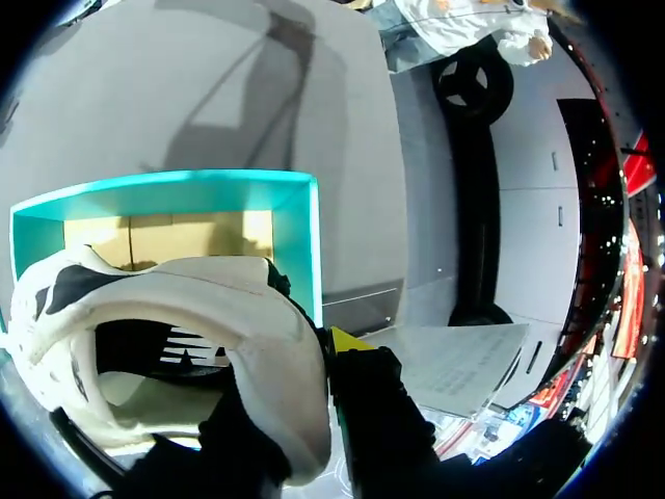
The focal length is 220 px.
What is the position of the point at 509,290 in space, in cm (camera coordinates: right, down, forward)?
(160.7, 36.5, 138.9)

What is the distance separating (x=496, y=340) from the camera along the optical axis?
18.9 centimetres

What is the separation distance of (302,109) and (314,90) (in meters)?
0.05

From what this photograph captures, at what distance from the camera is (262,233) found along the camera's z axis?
1.002 ft

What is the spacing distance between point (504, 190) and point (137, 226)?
2.16 m

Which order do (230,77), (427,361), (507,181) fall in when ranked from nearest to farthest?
(427,361), (230,77), (507,181)

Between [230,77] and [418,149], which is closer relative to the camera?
[230,77]

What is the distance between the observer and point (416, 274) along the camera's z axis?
1618mm

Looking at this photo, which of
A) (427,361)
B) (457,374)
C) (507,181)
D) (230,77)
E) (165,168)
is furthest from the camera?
(507,181)

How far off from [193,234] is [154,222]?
0.06 meters

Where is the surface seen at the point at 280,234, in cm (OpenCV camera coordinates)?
(-5.8, -1.8, 27.8)

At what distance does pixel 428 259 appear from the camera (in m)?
1.68

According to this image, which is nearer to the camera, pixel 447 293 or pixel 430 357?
pixel 430 357

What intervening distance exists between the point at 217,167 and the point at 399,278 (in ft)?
1.31

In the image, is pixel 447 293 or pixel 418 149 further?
pixel 447 293

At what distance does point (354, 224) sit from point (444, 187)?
1787 mm

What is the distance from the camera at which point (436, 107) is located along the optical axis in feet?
5.59

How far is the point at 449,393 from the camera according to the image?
131 mm

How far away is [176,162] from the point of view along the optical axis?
0.24 metres

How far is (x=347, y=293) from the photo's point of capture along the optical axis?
386mm

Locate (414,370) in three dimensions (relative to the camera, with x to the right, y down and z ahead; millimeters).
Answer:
(97, 133, 199)

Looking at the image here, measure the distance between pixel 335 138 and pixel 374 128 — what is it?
0.11 meters

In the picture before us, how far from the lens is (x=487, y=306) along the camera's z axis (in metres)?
1.60
